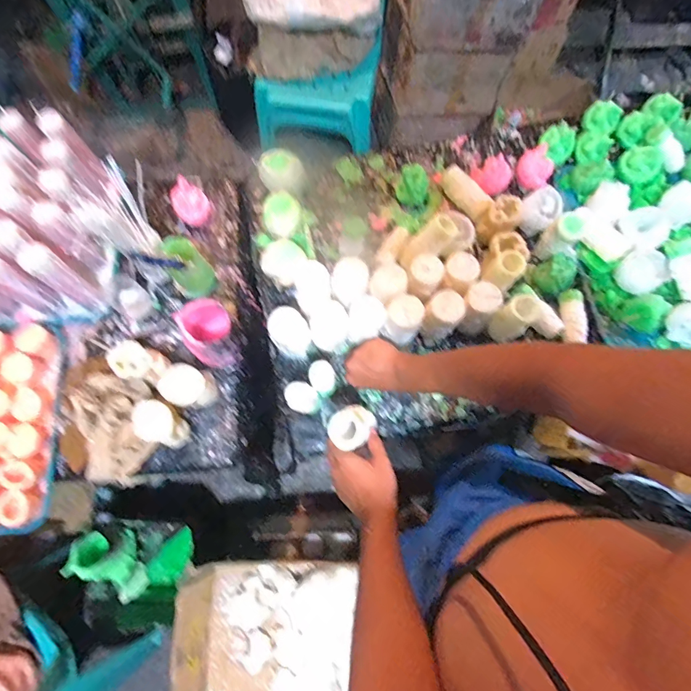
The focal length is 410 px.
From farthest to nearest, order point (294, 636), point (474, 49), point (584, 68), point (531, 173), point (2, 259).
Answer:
1. point (584, 68)
2. point (474, 49)
3. point (294, 636)
4. point (531, 173)
5. point (2, 259)

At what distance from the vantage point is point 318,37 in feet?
3.904

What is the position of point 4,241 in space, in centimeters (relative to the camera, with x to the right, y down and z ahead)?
(-52.9, -16.2, 62.8)

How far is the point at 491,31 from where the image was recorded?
4.010 feet

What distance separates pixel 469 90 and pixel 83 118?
151.6cm

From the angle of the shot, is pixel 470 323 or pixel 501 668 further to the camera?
pixel 470 323

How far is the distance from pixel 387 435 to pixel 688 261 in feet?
2.002

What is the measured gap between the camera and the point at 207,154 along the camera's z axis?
1.685m

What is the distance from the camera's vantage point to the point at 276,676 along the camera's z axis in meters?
0.903

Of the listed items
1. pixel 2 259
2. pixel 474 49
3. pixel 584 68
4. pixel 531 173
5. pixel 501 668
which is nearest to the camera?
pixel 501 668

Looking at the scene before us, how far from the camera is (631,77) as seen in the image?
70.40 inches

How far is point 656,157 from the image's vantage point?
812mm

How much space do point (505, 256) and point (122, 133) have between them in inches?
68.31

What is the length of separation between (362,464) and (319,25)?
1179mm

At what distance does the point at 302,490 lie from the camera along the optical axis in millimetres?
1277

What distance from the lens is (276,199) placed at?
74.4cm

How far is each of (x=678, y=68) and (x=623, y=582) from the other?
97.19 inches

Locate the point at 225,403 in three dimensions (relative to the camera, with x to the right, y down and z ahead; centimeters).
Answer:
(-21.3, 10.2, 71.7)

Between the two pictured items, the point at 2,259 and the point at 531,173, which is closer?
the point at 2,259

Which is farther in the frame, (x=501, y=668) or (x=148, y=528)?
(x=148, y=528)

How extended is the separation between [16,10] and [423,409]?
198.0 centimetres

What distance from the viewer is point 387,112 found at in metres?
1.450

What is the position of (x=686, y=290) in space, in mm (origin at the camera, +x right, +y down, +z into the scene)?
(611, -98, 727)
